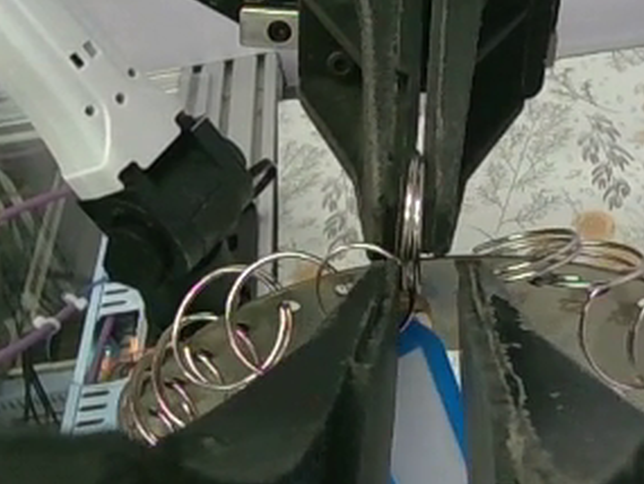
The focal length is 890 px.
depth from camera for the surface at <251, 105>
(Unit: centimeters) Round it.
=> Its depth is about 78cm.
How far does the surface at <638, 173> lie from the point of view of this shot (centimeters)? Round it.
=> That's 64cm.
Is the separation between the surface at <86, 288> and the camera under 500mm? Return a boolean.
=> false
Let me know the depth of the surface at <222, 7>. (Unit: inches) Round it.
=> Roughly 13in.
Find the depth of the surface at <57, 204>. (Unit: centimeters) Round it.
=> Roughly 73cm from the viewpoint.
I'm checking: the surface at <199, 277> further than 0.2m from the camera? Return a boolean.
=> true
